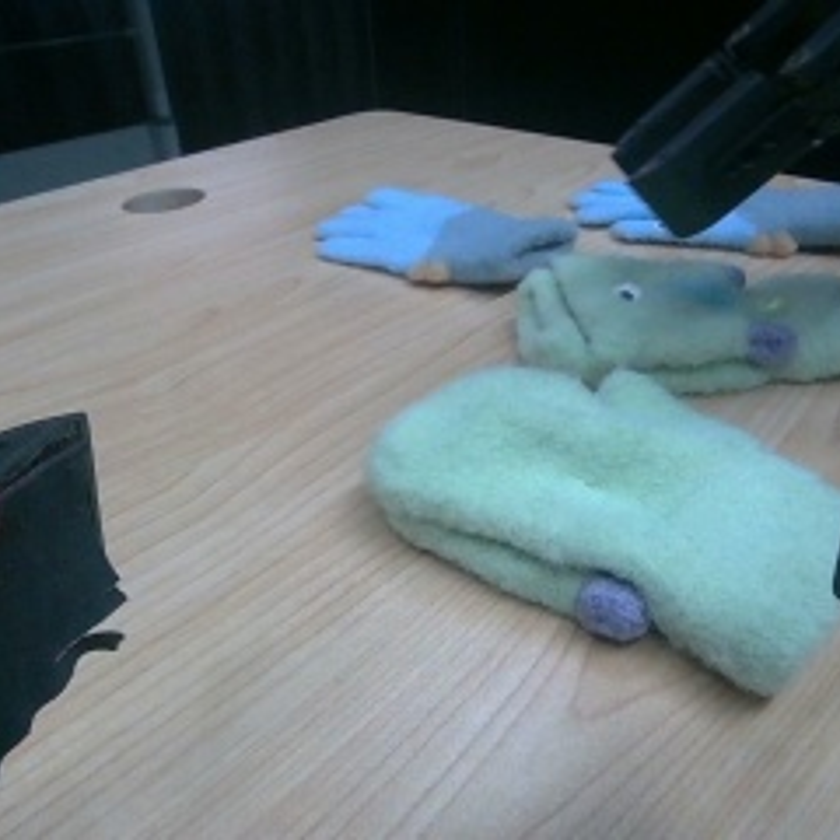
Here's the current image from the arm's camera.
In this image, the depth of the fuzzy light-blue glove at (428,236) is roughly 13.8in.
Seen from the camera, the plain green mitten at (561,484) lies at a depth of 7.1in.
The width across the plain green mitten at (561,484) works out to 4.1in.
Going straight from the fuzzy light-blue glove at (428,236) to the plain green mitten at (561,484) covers 7.8in.
